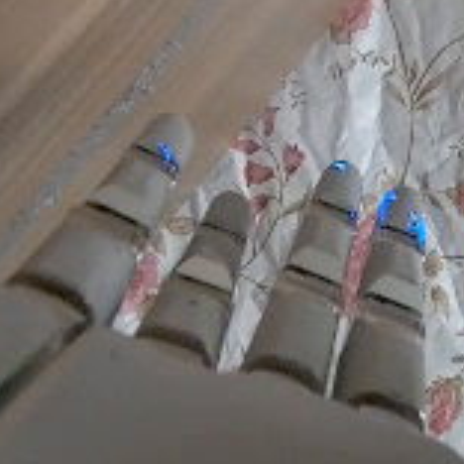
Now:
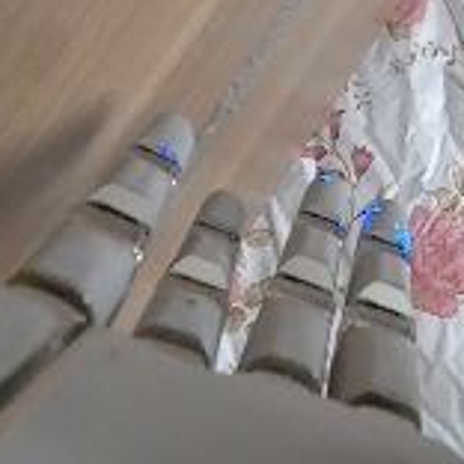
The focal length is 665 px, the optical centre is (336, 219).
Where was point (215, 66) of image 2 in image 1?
[127, 43]
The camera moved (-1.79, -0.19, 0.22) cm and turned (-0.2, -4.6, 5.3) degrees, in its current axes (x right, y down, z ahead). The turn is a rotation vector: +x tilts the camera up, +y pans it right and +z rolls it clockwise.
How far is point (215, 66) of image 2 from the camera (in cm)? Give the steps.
Same point in image 1: (127, 43)
Lens distortion: small, but non-square pixels can throw off triangulation
Estimated depth ≈ 25.8 cm
